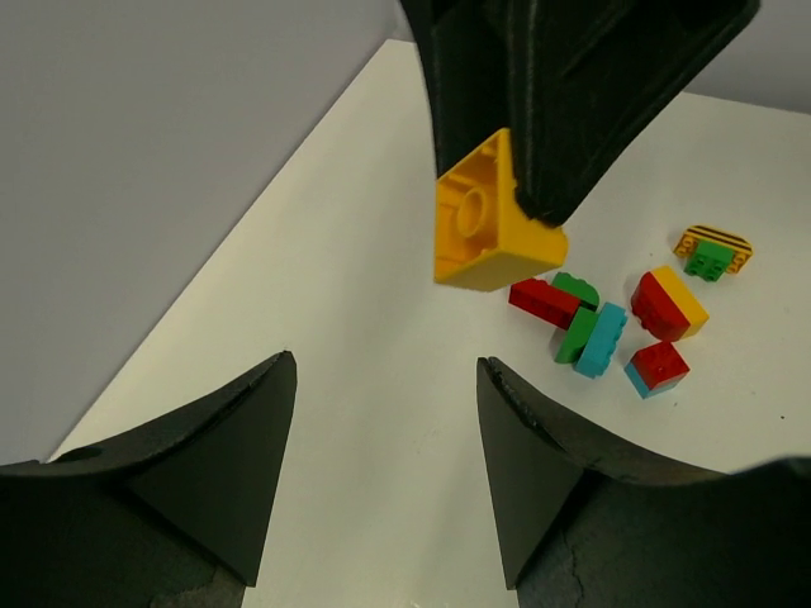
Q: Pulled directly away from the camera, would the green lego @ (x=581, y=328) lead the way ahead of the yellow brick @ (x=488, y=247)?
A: yes
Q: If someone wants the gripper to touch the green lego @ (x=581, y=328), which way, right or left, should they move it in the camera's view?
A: right
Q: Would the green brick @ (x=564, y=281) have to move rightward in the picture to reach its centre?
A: no
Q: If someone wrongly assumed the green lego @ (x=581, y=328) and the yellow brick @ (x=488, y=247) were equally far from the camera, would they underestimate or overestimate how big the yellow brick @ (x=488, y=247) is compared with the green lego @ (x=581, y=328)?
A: overestimate
